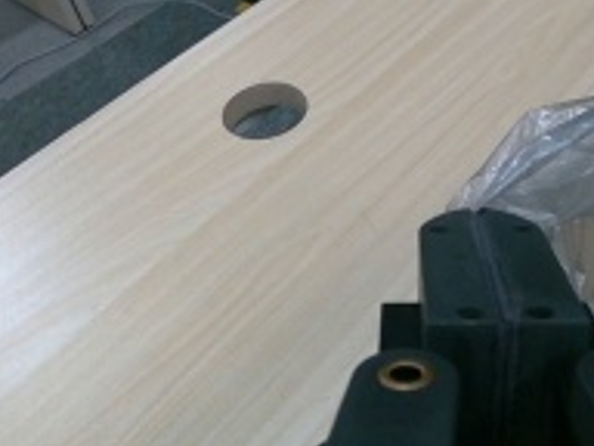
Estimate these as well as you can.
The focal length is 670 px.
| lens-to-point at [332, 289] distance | 312 mm |
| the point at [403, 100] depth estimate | 386 mm |
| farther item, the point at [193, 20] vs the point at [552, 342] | the point at [193, 20] |
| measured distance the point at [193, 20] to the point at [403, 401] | 1682 mm |
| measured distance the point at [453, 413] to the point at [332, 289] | 248 mm |
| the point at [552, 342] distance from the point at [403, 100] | 324 mm |
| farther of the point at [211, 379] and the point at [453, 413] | the point at [211, 379] |
